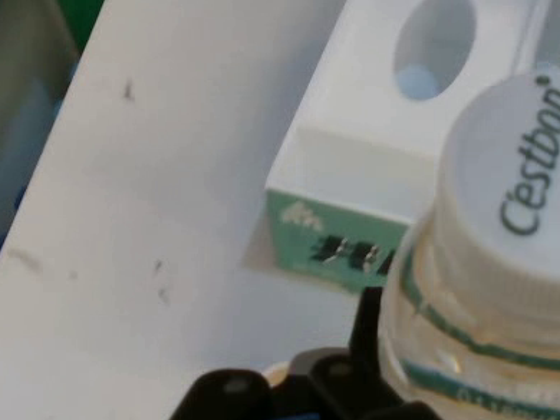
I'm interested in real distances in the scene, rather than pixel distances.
* **point (66, 277) → point (463, 53) length:** 26.3 cm.
* **depth order point (316, 253) vs point (157, 132) - farther:** Point (157, 132).
* **Euclidean point (249, 400)–point (266, 275):** 34.8 cm.
* **nearer of point (266, 275) and point (249, 400):** Point (249, 400).
* **viewer distance to point (66, 277):** 49.2 cm.
* **point (463, 53) range from camera:** 51.5 cm.
